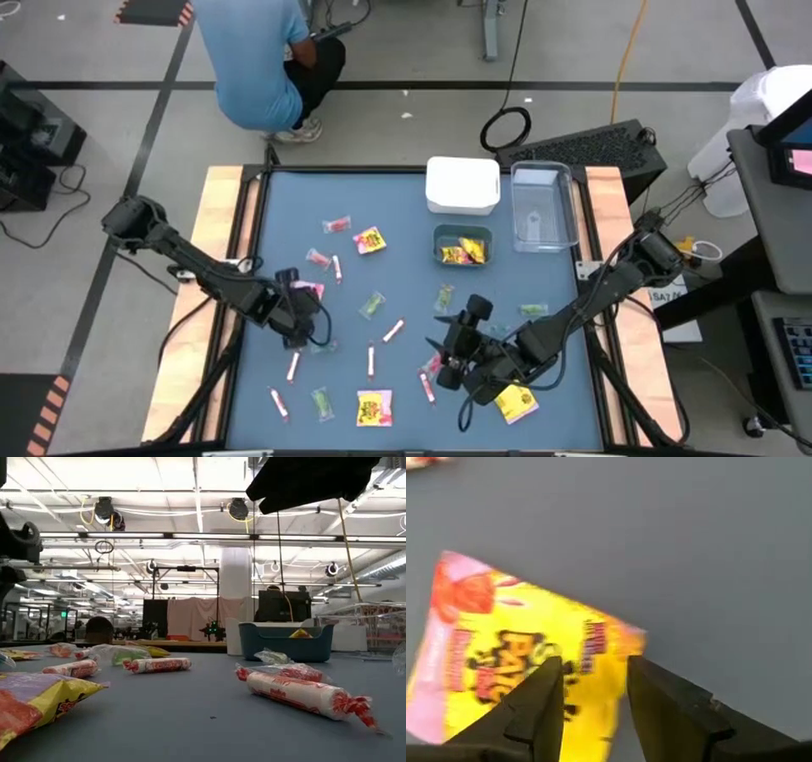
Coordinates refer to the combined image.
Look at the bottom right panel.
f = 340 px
1. Pixel <713, 641> or pixel <697, 750>: which one is nearer the camera?
Pixel <697, 750> is closer.
2. What's the range from the camera to the yellow packet at <498, 661>?
Depth: 11.6 centimeters.
3. farther from camera: pixel <613, 759> or pixel <643, 678>?
I think pixel <613, 759>.
4. distance pixel <591, 637> and the yellow packet at <498, 661>
That's roughly 3.5 centimeters.
